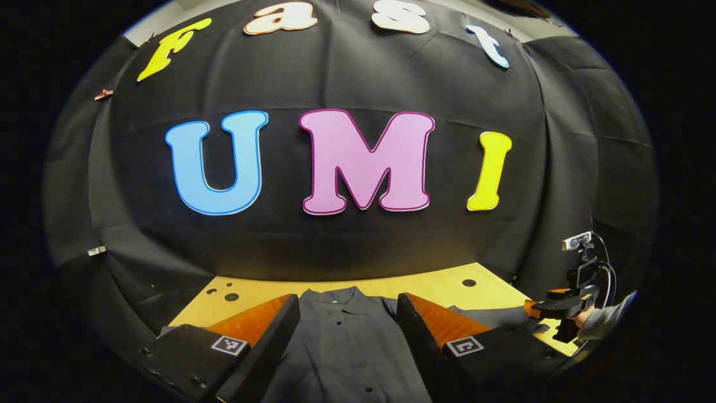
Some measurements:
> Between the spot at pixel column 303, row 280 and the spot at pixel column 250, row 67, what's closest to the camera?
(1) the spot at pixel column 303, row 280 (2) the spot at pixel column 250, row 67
(2) the spot at pixel column 250, row 67
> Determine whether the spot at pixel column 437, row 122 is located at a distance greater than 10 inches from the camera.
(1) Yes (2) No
(1) Yes
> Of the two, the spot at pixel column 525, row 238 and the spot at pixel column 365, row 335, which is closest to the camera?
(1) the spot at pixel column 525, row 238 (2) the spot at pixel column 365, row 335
(2) the spot at pixel column 365, row 335
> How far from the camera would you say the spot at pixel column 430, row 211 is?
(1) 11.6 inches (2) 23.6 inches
(2) 23.6 inches
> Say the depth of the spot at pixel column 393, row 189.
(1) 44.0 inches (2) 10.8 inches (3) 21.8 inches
(3) 21.8 inches
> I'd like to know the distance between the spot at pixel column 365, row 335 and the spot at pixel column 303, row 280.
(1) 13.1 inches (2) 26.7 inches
(1) 13.1 inches
